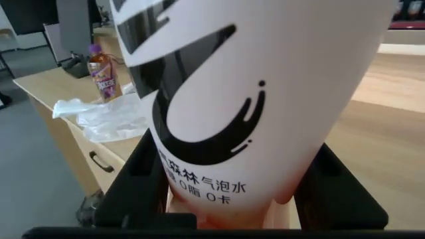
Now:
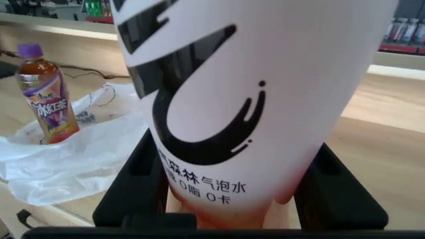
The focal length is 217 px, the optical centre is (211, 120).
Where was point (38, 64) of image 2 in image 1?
[99, 56]
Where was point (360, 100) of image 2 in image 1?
[373, 82]
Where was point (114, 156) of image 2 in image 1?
[135, 115]
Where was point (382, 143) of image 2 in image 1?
[391, 126]
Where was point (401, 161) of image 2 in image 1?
[402, 143]
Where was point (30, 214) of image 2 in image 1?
[95, 154]
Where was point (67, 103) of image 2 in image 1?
[115, 82]
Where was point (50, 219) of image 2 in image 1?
[103, 156]
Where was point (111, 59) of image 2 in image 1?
hidden
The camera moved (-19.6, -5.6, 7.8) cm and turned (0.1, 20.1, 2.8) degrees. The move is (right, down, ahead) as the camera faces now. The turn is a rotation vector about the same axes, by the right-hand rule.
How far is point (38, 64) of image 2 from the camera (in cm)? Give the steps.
In image 1: (99, 56)
Lens distortion: small
With the camera's turn undone = (99, 56) rotated by (-0.1, -20.1, -2.8) degrees = (-29, 46)
Disparity in x = -29 − 38 = -67 px
Pixels from centre = -29 − 211 = -240 px
Depth = (focal length × move right − pixels from centre × move ahead) ÷ disparity = (217 × (-19.6) − (-240) × 7.8) ÷ (-67) = (-4253.2 − (-1872)) ÷ (-67) = -2381.2 ÷ (-67) = 35.5 cm
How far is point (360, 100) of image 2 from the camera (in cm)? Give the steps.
In image 1: (373, 82)
Lens distortion: small
With the camera's turn undone = (373, 82) rotated by (-0.1, -20.1, -2.8) degrees = (274, 84)
Disparity in x = 274 − 360 = -86 px
Pixels from centre = 274 − 211 = 63 px
Depth = (focal length × move right − pixels from centre × move ahead) ÷ disparity = (217 × (-19.6) − 63 × 7.8) ÷ (-86) = (-4253.2 − 491.4) ÷ (-86) = -4744.6 ÷ (-86) = 55.2 cm
